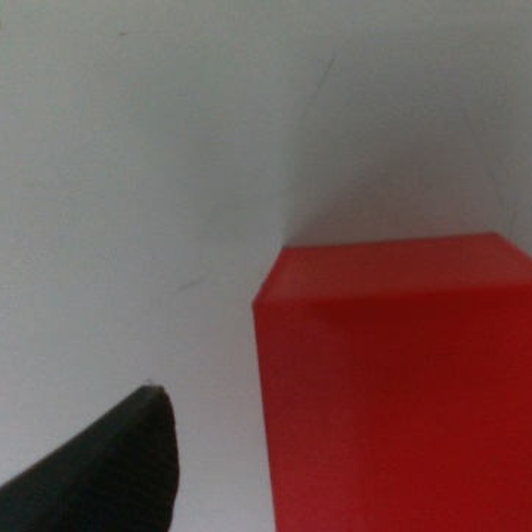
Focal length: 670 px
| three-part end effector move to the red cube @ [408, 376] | Right 0.5 centimetres / up 1.4 centimetres / back 0.1 centimetres |
